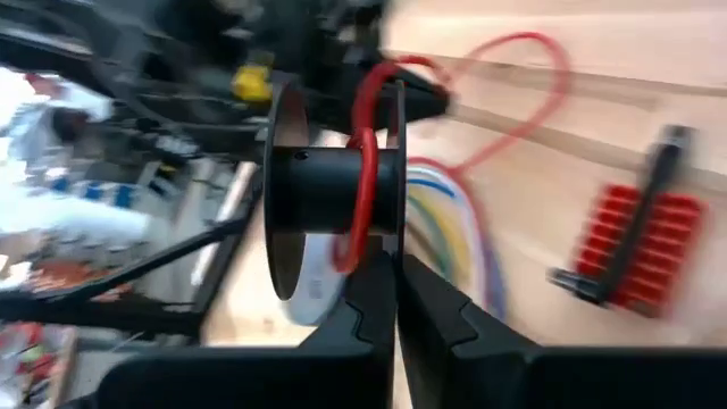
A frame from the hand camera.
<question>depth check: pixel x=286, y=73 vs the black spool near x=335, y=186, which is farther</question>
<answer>Pixel x=286, y=73 is further away.</answer>
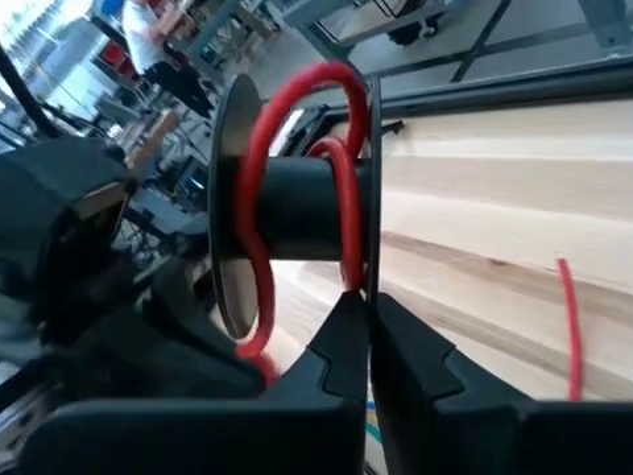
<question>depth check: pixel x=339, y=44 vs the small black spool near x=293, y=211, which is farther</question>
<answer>Pixel x=339, y=44 is further away.</answer>
